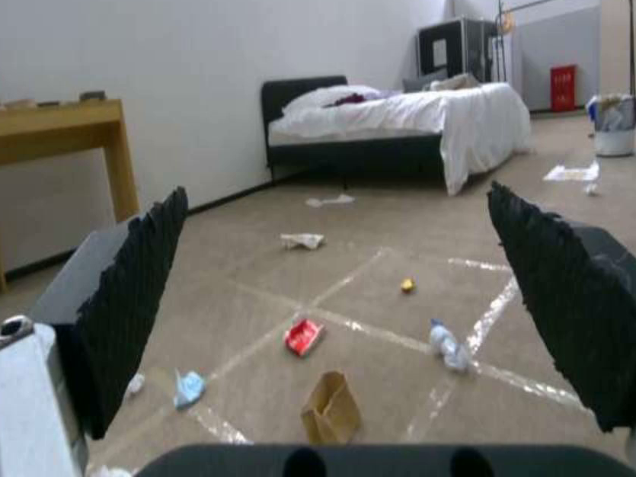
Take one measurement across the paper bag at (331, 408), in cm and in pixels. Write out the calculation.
True size ~ 13.2 cm
Edge pixels: (301, 421), (354, 400)
Size in the image = sqrt((354 - 301)**2 + (421 - 400)**2) = 57 px
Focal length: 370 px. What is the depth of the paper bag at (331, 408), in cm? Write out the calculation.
Depth = focal length * true size / size in the image = 370 * 13.2 / 57 = 85.7 cm
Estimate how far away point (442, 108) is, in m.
2.49
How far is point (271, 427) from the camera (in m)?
0.93
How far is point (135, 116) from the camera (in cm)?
286.9
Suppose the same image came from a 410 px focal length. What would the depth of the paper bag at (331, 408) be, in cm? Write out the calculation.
Depth = focal length * true size / size in the image = 410 * 13.2 / 57 = 94.9 cm
